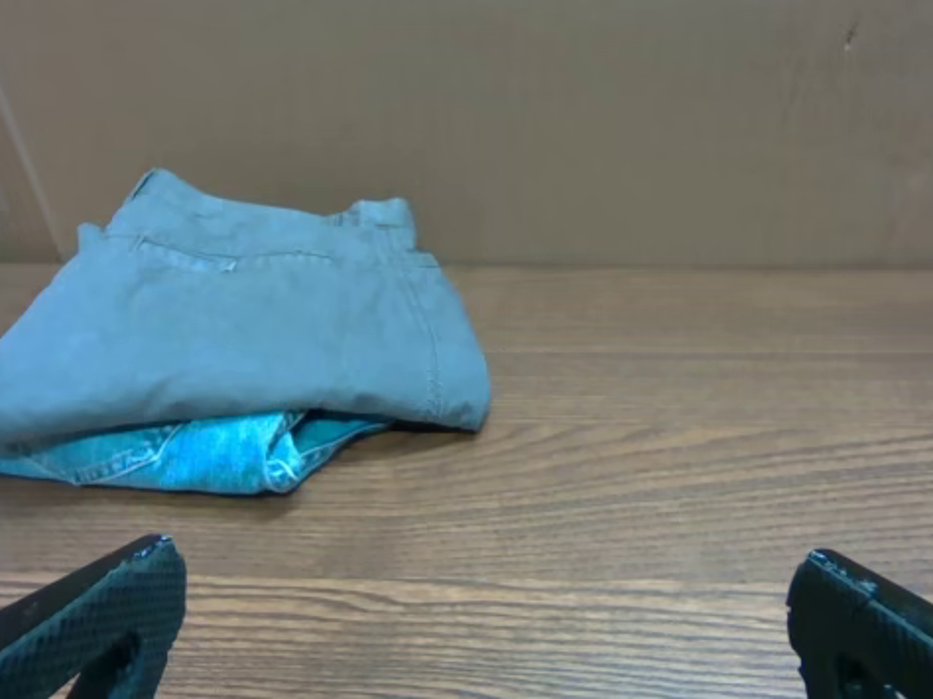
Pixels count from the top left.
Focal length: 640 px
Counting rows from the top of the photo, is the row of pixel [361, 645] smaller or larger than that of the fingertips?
larger

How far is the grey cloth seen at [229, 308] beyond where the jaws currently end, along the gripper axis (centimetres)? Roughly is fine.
~27 centimetres

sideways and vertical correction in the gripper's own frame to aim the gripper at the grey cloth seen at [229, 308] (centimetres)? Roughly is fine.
left by 15 centimetres; down by 7 centimetres

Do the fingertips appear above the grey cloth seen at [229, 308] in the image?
no

